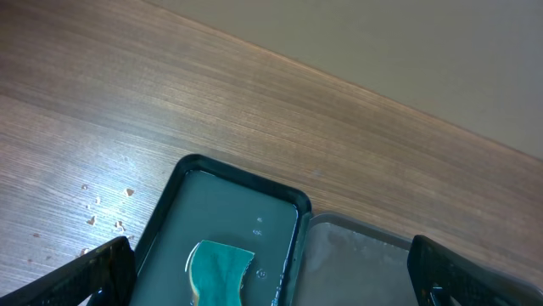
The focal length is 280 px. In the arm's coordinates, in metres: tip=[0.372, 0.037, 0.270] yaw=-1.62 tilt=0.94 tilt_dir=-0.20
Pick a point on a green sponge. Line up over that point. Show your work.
Green sponge: at (219, 260)
Where the gripper would land: (225, 280)
Offset right in the image ≈ -0.009 m
Offset up in the image ≈ 0.022 m
Image right, in the arm's axes = (cos(yaw), sin(yaw)) = (cos(-1.62), sin(-1.62)) = (-0.049, -0.999)
Image up, in the arm's axes = (-sin(yaw), cos(yaw)) = (0.999, -0.049)
Move = offset right × image right + offset up × image up = -0.009 × (-0.049, -0.999) + 0.022 × (0.999, -0.049) = (0.022, 0.008) m
New position = tip + move = (0.372, 0.037) + (0.022, 0.008) = (0.394, 0.045) m
Length of the move = √(0.022² + 0.008²) = 0.023 m
Already lined up (within 0.02 m)? 0.023 ≥ 0.02, so no
